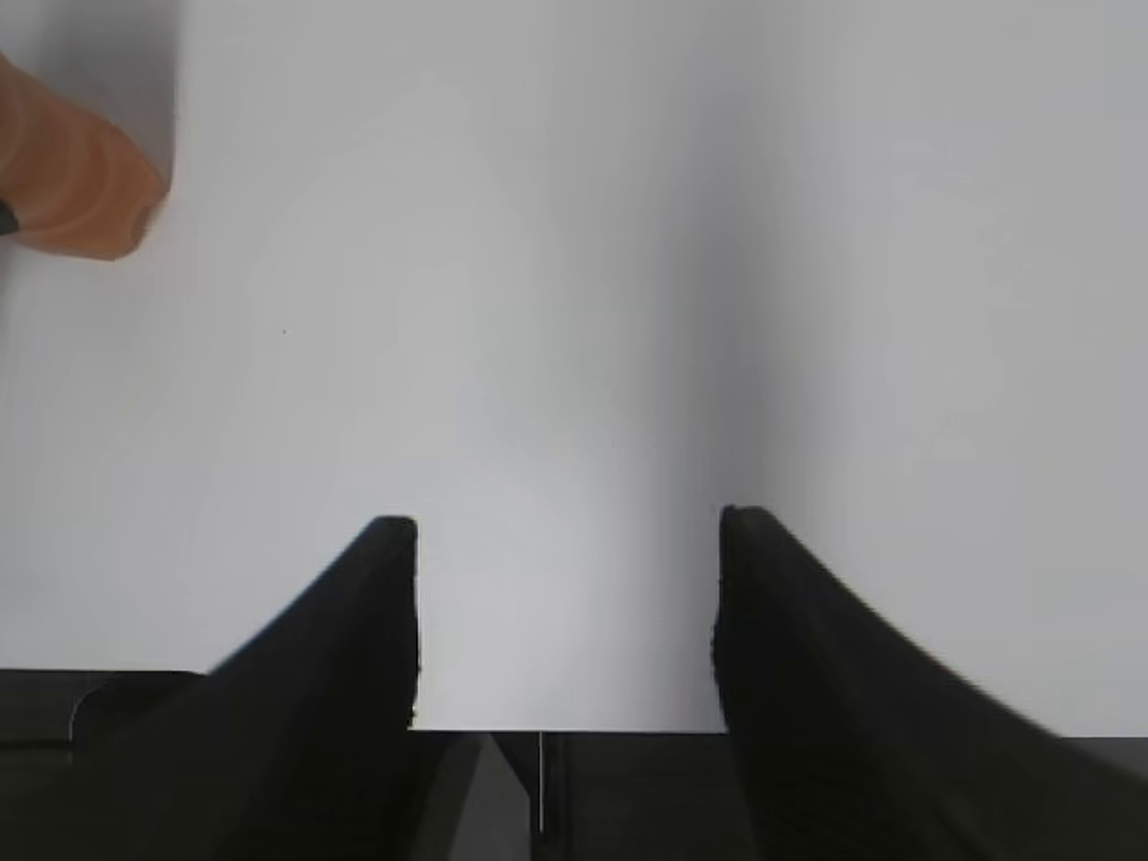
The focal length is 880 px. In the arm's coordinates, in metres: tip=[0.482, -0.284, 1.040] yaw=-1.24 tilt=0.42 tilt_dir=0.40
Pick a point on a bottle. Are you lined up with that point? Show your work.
Bottle: at (72, 171)
Spot straight below the gripper: (577, 455)
Gap right in the image: about -0.181 m
Gap up in the image: about 0.108 m
Image right, in the arm's axes = (cos(yaw), sin(yaw)) = (cos(-1.24), sin(-1.24)) = (0.325, -0.946)
Image up, in the arm's axes = (-sin(yaw), cos(yaw)) = (0.946, 0.325)
Move = gap right * image right + gap up * image up = -0.181 * (0.325, -0.946) + 0.108 * (0.946, 0.325) = (0.043, 0.206) m
Goal = tip + move = (0.482, -0.284) + (0.043, 0.206) = (0.525, -0.078) m
Distance to move = sqrt(0.043^2 + 0.206^2) = 0.210 m
Lined up (within 0.02 m)? 0.210 >= 0.02, so no
